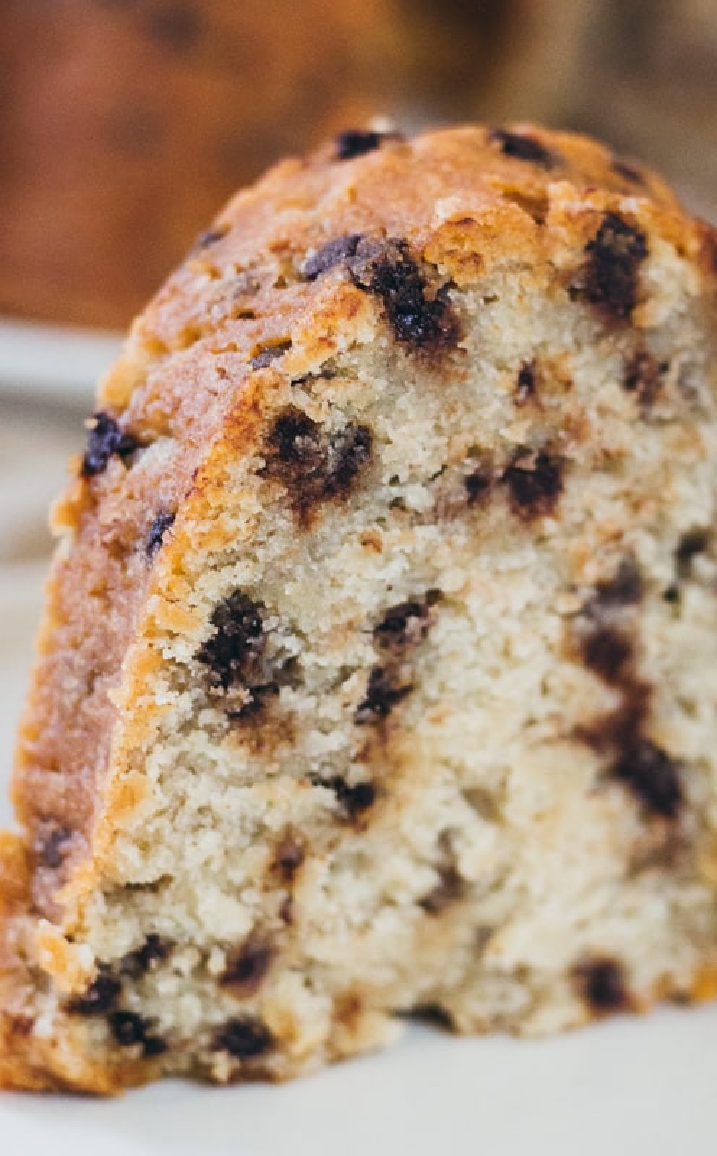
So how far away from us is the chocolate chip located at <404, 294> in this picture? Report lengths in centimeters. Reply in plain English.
The camera is 16cm from the chocolate chip located at <404, 294>.
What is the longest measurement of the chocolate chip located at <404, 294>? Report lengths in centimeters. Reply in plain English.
That's around 1cm.
